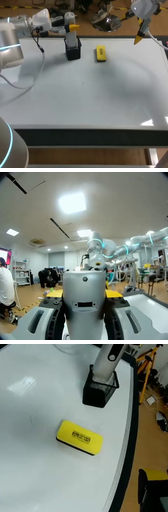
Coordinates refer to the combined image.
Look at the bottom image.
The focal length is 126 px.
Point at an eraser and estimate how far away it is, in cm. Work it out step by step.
Pixel: (80, 438)
Endpoints: (59, 428), (102, 447)
Size in pixels = sqrt((102 - 59)**2 + (447 - 428)**2) = 47 px
True size ~ 11.3 cm
Depth = focal length * true size / size in pixels = 126 * 11.3 / 47 = 30.3 cm
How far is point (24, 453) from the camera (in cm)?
26.7
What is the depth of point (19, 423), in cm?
29.9
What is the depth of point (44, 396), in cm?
35.7
